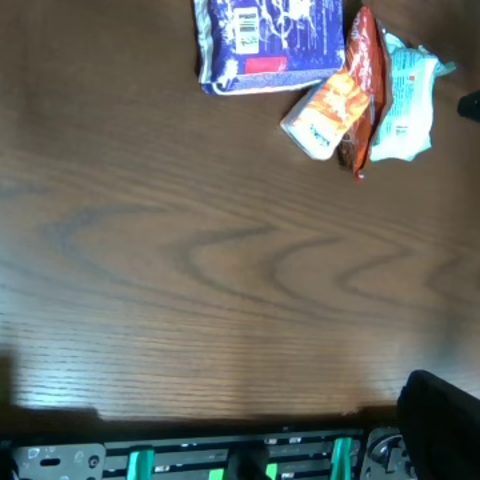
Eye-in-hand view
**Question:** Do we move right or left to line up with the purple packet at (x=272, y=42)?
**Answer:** right

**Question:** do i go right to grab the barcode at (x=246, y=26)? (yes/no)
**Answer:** yes

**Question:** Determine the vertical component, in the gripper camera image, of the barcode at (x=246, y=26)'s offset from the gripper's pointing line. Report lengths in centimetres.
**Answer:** up by 7.5

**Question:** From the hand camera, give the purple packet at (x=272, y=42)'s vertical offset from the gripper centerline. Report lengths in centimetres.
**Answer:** up by 6.3

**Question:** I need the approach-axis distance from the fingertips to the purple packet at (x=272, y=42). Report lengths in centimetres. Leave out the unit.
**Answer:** 31.2

